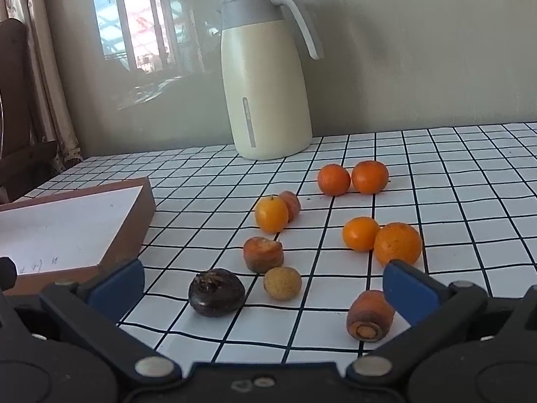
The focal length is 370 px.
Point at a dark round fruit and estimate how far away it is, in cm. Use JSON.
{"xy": [217, 292], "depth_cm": 26.6}
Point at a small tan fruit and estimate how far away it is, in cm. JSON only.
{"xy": [264, 254], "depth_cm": 31.0}
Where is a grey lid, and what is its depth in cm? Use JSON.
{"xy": [250, 6], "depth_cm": 52.7}
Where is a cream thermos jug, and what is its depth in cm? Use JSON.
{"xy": [261, 66], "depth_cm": 55.2}
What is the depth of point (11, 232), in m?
0.47
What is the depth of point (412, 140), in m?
0.57
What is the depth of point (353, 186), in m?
0.42
